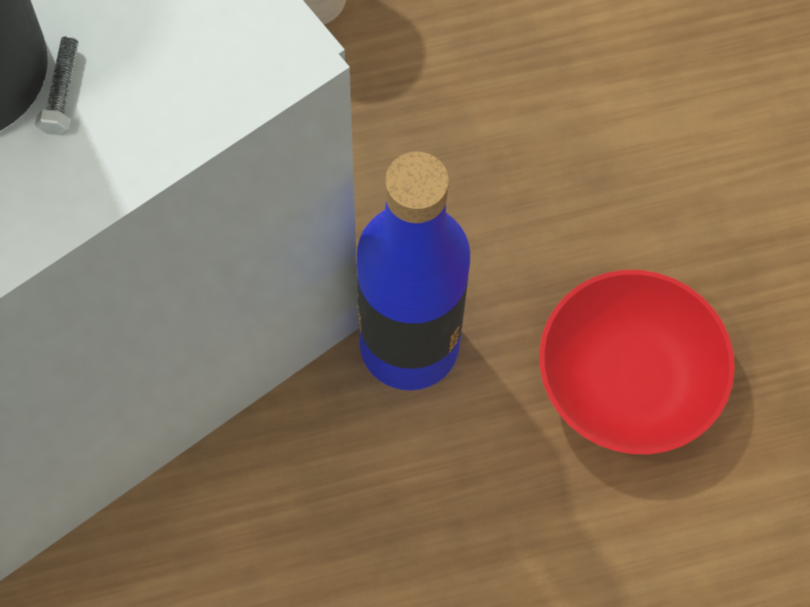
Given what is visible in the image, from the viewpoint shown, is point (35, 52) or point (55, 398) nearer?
point (35, 52)

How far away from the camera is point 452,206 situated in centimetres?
107.4

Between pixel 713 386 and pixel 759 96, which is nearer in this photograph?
pixel 713 386

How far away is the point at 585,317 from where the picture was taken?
40.72 inches

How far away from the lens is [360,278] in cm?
91.6

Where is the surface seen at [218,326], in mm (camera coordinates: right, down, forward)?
(-95, 12, 889)

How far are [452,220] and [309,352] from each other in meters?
0.165

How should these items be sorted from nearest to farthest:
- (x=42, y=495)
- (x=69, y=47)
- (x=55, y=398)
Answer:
(x=69, y=47)
(x=55, y=398)
(x=42, y=495)

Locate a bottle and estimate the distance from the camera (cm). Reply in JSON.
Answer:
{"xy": [412, 278], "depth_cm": 88.4}

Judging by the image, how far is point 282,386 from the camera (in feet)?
3.382

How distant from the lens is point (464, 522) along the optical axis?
3.289 feet

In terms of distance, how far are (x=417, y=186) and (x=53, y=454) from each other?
23.5cm

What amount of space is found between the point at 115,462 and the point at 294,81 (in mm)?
303

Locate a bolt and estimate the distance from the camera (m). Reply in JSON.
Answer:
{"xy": [59, 90], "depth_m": 0.725}

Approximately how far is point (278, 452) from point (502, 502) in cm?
13.4

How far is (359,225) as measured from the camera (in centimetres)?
106.8

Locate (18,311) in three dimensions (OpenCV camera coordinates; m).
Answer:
(-0.161, 0.003, 0.722)

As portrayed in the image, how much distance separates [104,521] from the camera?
3.281ft

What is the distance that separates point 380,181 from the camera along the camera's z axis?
1.079 metres
